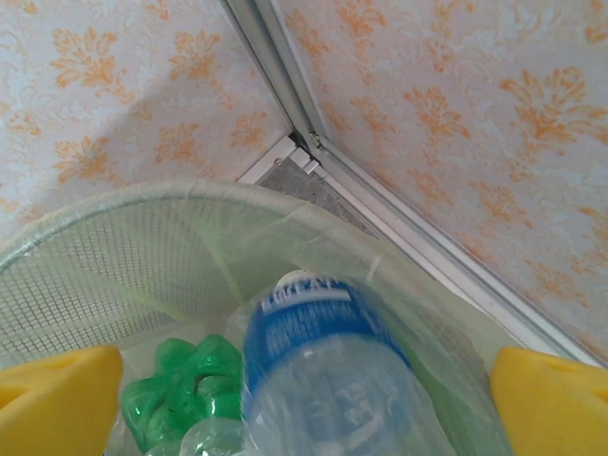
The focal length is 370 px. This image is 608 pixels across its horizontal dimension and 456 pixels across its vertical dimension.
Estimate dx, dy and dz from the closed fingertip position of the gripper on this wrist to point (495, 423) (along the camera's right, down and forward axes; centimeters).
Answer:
(5.2, 2.1, 1.0)

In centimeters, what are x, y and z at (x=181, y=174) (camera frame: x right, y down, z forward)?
(-14.9, -6.0, 43.9)

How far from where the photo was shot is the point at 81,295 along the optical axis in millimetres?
182

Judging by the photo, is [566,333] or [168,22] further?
[566,333]

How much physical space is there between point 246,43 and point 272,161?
0.159m

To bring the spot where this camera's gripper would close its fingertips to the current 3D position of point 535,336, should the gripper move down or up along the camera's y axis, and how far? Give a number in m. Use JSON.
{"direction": "down", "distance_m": 0.074}

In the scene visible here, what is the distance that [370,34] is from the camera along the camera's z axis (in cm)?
25.4

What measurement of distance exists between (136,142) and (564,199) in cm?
36.6

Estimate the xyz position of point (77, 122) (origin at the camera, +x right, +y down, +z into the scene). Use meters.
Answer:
(-0.201, -0.090, 0.321)

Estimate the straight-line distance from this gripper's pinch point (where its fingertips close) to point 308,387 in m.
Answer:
0.016

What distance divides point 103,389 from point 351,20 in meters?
0.262

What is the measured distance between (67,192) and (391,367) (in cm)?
36.6

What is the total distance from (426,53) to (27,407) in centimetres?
24.0

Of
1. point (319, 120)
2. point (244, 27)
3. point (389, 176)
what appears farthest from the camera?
point (319, 120)

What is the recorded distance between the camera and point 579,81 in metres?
0.154

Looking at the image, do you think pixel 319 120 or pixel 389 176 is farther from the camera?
pixel 319 120

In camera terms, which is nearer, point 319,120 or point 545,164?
point 545,164

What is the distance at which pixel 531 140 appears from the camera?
8.00 inches

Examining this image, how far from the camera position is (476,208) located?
32.5 centimetres

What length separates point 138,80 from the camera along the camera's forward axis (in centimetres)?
33.1

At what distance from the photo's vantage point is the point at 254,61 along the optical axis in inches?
15.37

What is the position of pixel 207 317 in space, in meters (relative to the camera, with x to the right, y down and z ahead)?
(-0.068, 0.063, 0.252)

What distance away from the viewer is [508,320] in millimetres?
367

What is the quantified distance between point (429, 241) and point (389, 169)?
0.309 feet

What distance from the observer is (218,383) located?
17.4cm

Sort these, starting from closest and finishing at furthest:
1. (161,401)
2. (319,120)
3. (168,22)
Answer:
(161,401) < (168,22) < (319,120)

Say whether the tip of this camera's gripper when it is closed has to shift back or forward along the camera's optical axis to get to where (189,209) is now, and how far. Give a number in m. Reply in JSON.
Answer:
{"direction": "forward", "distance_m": 0.063}
